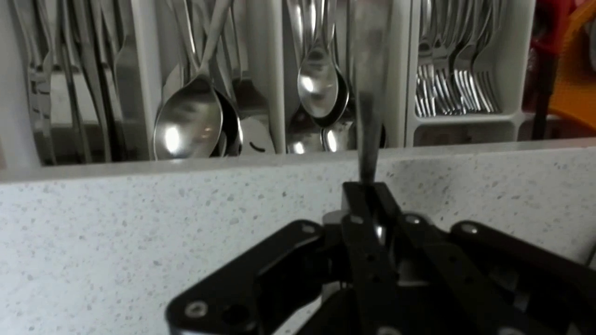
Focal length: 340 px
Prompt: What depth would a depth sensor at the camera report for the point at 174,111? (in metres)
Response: 0.303

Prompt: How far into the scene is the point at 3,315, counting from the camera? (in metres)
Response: 0.205

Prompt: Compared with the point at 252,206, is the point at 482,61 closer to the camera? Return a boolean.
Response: False

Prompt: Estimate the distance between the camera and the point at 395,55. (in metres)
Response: 0.327

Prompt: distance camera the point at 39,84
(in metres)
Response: 0.305

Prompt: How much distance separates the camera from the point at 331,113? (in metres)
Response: 0.327

